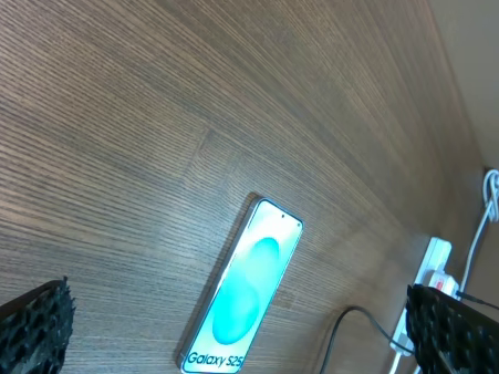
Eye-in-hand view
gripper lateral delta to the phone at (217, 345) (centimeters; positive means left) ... +2.2
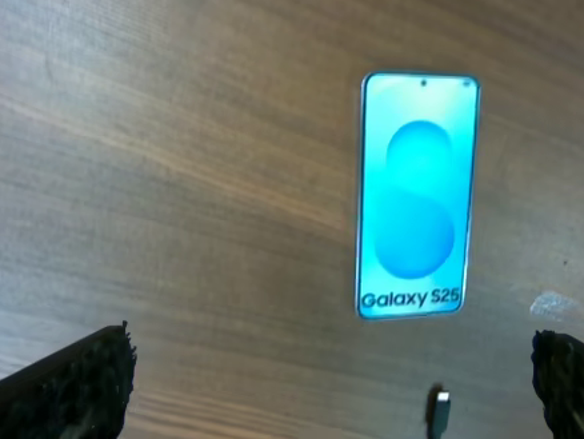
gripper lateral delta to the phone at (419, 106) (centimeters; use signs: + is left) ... -4.4
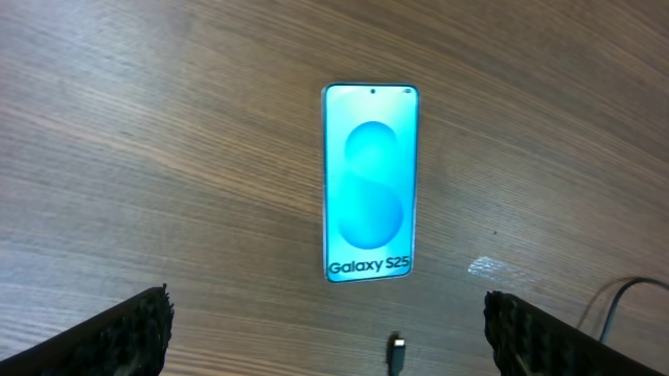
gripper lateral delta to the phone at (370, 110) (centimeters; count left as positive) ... -2.5
